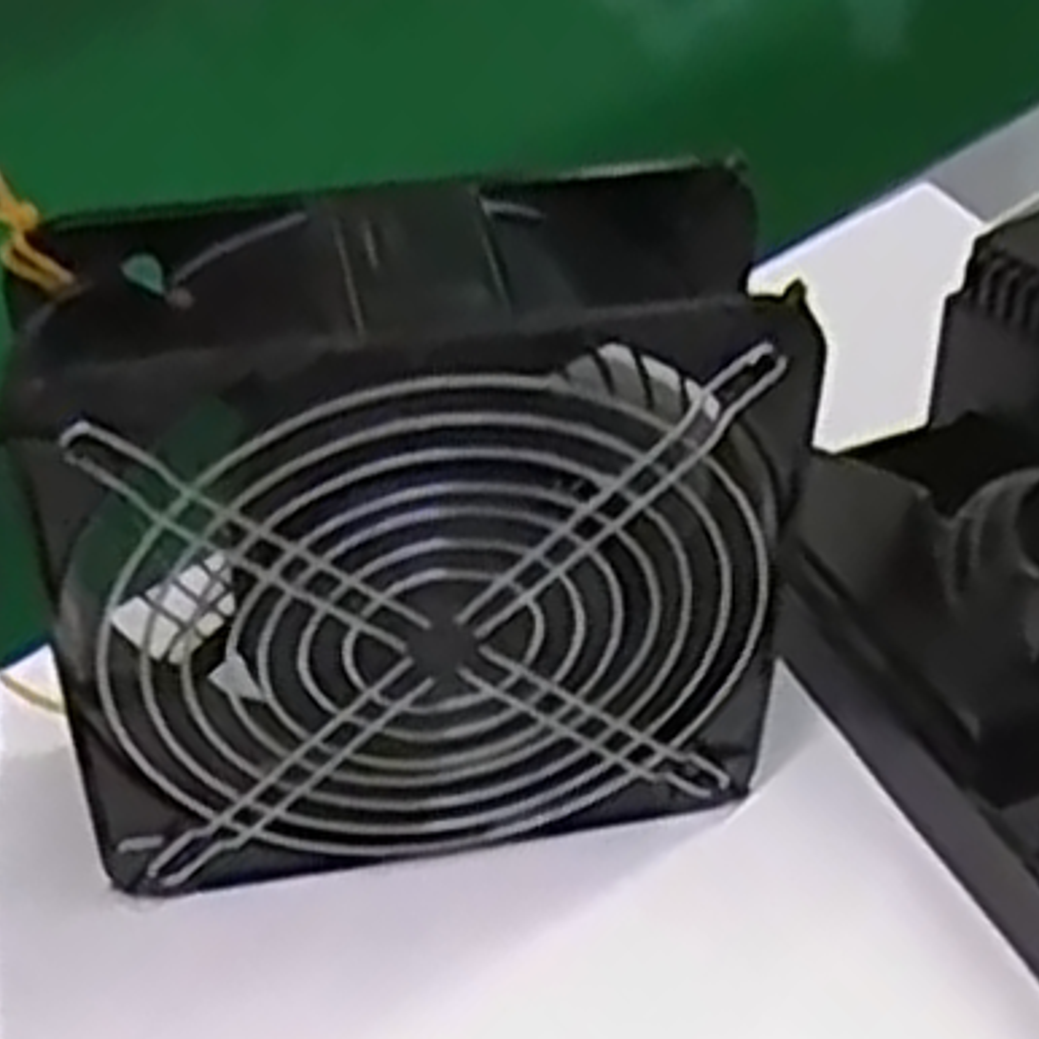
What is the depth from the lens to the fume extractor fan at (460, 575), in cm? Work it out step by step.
Edges: (0, 415), (818, 415)
Real size parallel to the image plane: about 17.1 cm
Size in the image = 818 - 0 = 818 px
Focal length: about 1860 px
Depth = focal length * real size / size in the image = 1860 * 17.1 / 818 = 38.9 cm
